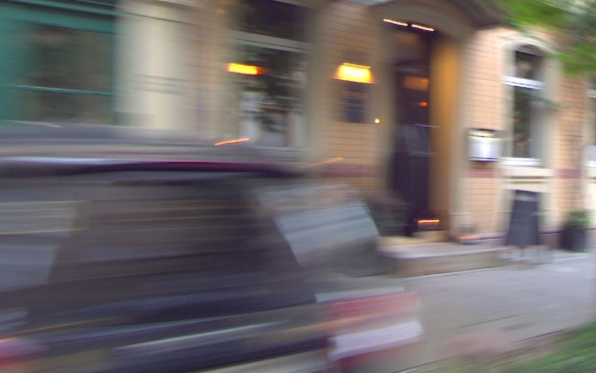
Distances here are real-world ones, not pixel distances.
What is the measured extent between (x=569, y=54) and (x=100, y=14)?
4.60 m

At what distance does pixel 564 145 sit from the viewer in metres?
9.67

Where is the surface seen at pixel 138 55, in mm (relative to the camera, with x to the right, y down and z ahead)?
(-1466, -1192, 6175)

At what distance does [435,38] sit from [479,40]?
627mm

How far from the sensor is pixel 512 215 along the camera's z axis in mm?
8206

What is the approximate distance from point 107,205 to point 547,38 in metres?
9.15

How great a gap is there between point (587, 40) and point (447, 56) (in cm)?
330

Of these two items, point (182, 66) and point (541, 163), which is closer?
point (182, 66)

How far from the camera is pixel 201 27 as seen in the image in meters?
6.57

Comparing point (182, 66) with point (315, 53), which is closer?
point (182, 66)

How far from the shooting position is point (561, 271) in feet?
24.6

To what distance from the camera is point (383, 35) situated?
772cm

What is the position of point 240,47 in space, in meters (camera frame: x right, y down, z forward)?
(-0.65, -1.57, 7.51)

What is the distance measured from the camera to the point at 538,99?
9.58 metres

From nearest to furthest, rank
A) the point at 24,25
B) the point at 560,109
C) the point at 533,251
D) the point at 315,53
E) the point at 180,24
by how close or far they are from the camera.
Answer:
1. the point at 24,25
2. the point at 180,24
3. the point at 315,53
4. the point at 533,251
5. the point at 560,109

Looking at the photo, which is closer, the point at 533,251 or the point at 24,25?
the point at 24,25

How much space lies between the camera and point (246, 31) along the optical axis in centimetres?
610

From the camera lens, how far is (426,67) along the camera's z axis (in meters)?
7.33

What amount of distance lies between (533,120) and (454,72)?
221 centimetres

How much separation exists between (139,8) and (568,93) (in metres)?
6.84

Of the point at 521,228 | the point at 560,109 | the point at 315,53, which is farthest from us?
the point at 560,109

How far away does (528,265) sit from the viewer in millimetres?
7914

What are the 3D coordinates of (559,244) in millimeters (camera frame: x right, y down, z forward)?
(4171, 893, 9564)
